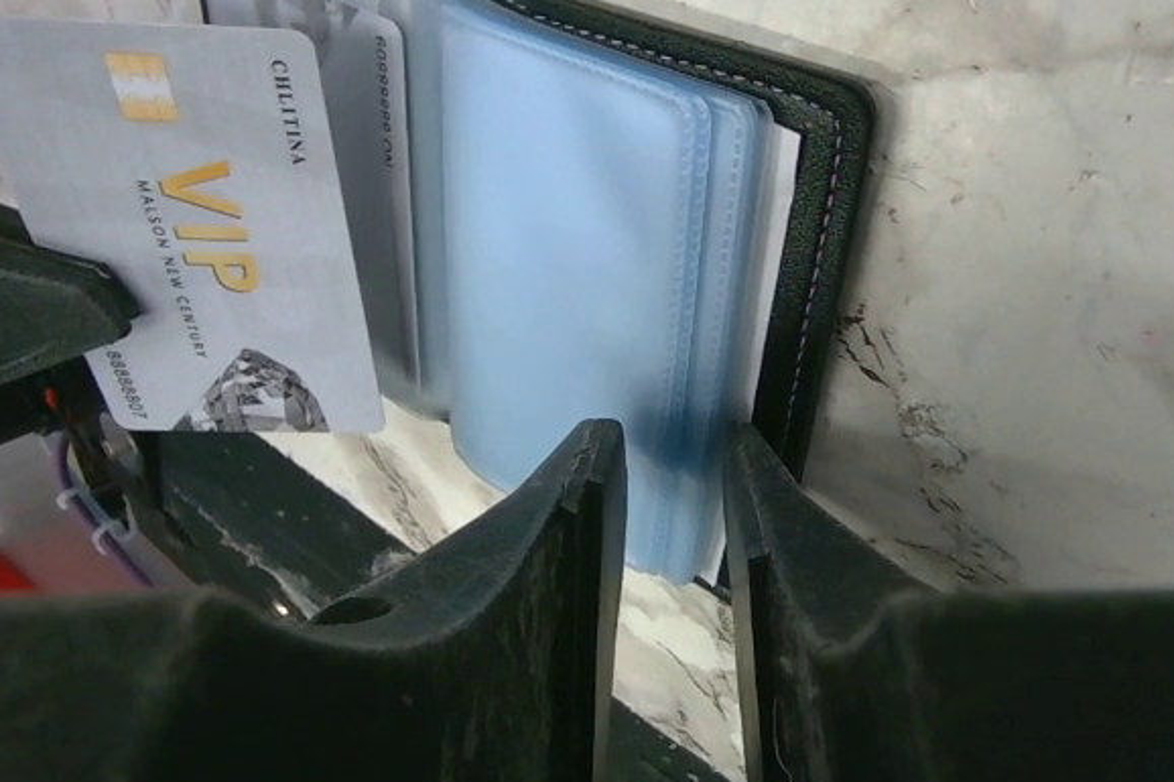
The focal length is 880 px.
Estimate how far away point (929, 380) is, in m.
0.128
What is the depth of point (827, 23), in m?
0.116
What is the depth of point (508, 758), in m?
0.064
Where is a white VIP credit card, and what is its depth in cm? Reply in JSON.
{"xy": [157, 122], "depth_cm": 14.0}
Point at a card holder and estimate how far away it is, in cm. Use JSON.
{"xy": [600, 126], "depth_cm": 13.3}
